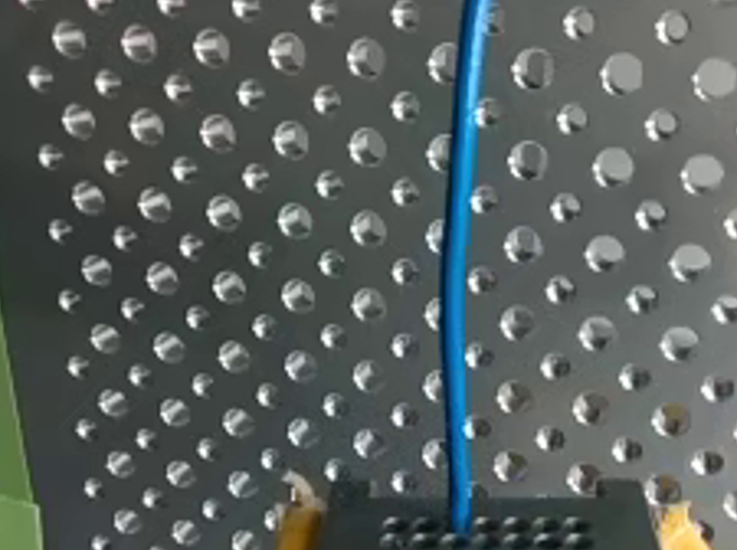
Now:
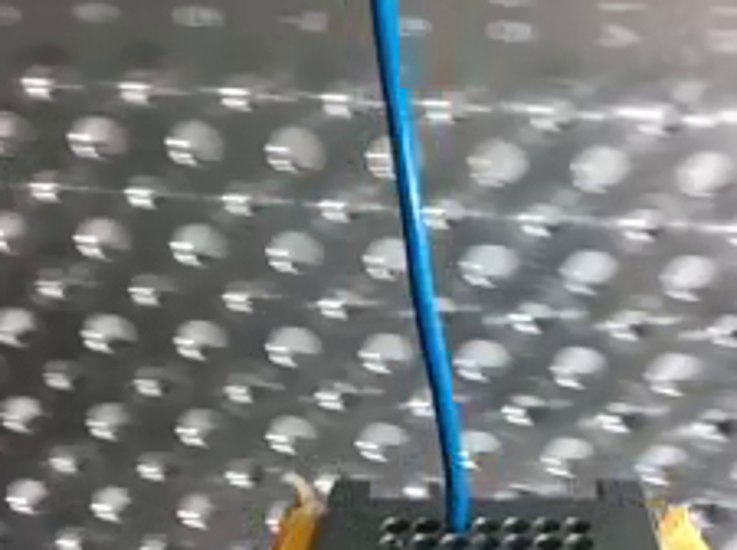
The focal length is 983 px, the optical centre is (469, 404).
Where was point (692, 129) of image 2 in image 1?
out of view
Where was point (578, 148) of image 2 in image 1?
out of view
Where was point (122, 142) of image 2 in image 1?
out of view
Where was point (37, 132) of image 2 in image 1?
out of view
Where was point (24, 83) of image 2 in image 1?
out of view
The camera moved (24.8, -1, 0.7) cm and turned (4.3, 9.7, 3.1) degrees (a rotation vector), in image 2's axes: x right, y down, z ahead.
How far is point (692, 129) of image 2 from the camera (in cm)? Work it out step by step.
Same point in image 1: out of view, so can't triangulate
Depth by eye ≈ 18.6 cm
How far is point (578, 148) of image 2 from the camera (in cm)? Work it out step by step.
Same point in image 1: out of view, so can't triangulate
Depth by eye ≈ 18.9 cm
